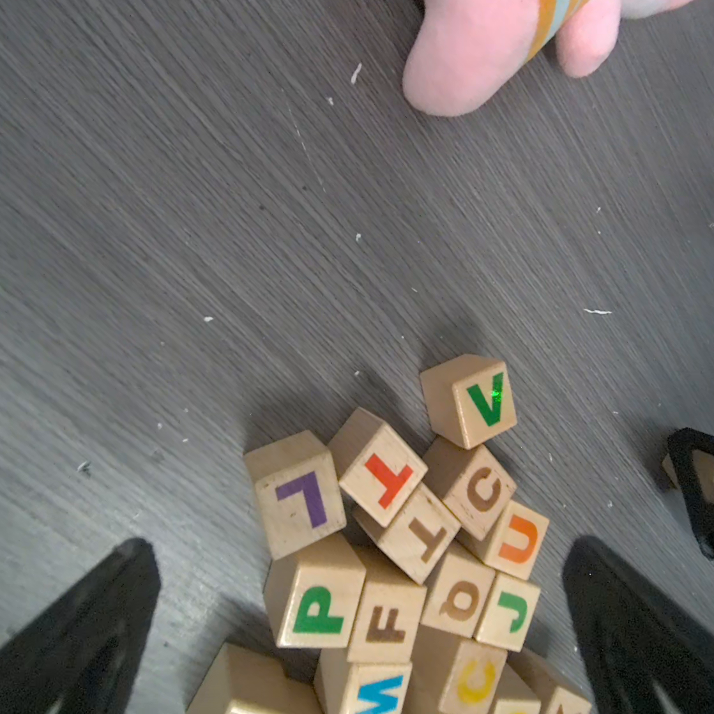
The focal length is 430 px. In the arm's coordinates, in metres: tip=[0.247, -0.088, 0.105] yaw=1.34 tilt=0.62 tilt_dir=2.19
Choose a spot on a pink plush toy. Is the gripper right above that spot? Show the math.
Pink plush toy: at (501, 1)
Spot straight below the gripper: (274, 473)
Offset right in the picture ≈ 0.074 m
Offset up in the picture ≈ 0.155 m
Picture right, in the arm's axes = (cos(yaw), sin(yaw)) = (cos(1.34), sin(1.34)) = (0.229, 0.973)
Picture up, in the arm's axes = (-sin(yaw), cos(yaw)) = (-0.973, 0.229)
Move = offset right * picture right + offset up * picture up = 0.074 * (0.229, 0.973) + 0.155 * (-0.973, 0.229) = (-0.134, 0.107) m
Target = tip + move = (0.247, -0.088) + (-0.134, 0.107) = (0.113, 0.019) m
Length of the move = sqrt((-0.134)^2 + 0.107^2) = 0.171 m
Lined up (within 0.02 m)? 0.171 >= 0.02, so no
